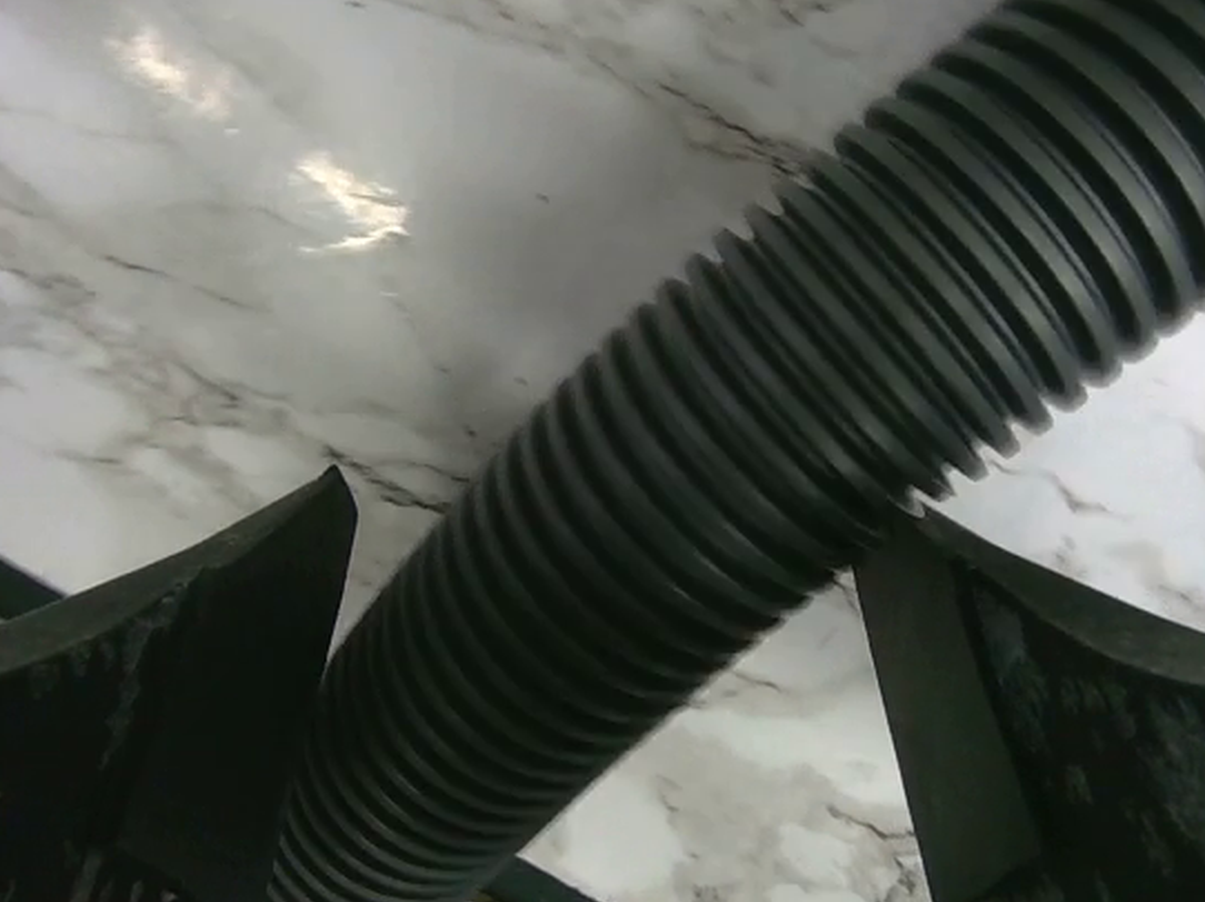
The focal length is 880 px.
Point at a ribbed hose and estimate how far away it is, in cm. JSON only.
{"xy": [1086, 167], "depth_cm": 10.1}
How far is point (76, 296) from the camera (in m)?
0.171
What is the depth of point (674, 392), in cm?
11.2
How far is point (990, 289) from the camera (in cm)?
10.2
